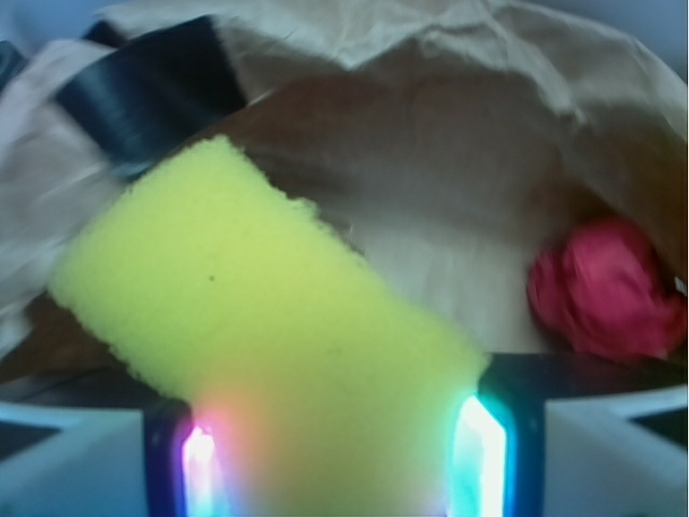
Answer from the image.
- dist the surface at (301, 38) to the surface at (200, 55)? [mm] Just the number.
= 22
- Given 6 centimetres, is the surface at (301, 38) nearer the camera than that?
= no
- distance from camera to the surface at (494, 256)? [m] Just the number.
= 0.167
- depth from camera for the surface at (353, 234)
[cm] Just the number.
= 17.2
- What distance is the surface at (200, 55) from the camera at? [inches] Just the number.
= 2.9
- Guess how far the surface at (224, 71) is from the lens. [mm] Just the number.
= 77
